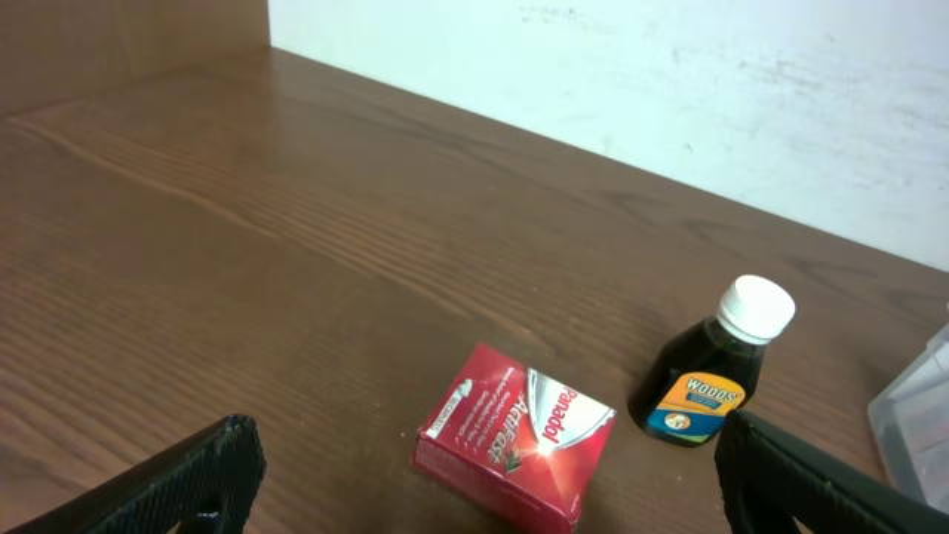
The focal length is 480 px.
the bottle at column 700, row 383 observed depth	25.9 centimetres
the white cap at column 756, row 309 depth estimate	23.1 centimetres
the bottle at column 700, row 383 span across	4.7 centimetres
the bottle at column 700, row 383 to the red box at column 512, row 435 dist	10.7 centimetres
